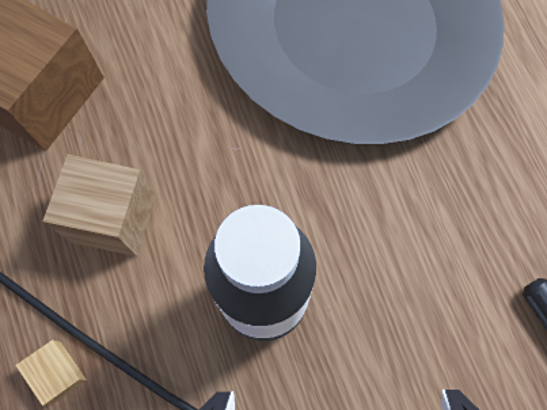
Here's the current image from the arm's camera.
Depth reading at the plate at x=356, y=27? 345 mm from the camera.
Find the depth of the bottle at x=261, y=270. The bottle at x=261, y=270 sits about 184 mm away.
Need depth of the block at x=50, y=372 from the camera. Close to 266 mm.
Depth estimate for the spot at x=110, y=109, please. 329 mm or so.
